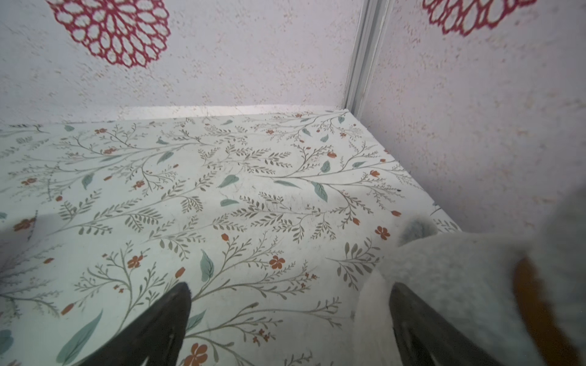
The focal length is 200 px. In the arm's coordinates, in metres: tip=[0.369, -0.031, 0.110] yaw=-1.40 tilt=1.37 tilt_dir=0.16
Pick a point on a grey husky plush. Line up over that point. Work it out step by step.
Grey husky plush: pixel (475, 285)
Where the gripper would land: (287, 358)
Offset right in the picture ≈ 0.078 m
Offset up in the picture ≈ -0.001 m
Picture right, in the arm's axes = (cos(yaw), sin(yaw)) = (cos(-1.40), sin(-1.40)) = (0.170, -0.985)
Picture up, in the arm's axes = (-sin(yaw), cos(yaw)) = (0.985, 0.170)
Move = offset right × picture right + offset up × picture up = 0.078 × (0.170, -0.985) + (-0.001) × (0.985, 0.170) = (0.012, -0.077) m
Goal = tip + move = (0.369, -0.031) + (0.012, -0.077) = (0.381, -0.108) m
Distance to move = √(0.012² + (-0.077)²) = 0.078 m
Lined up before the move (within 0.02 m)? 0.078 ≥ 0.02, so no
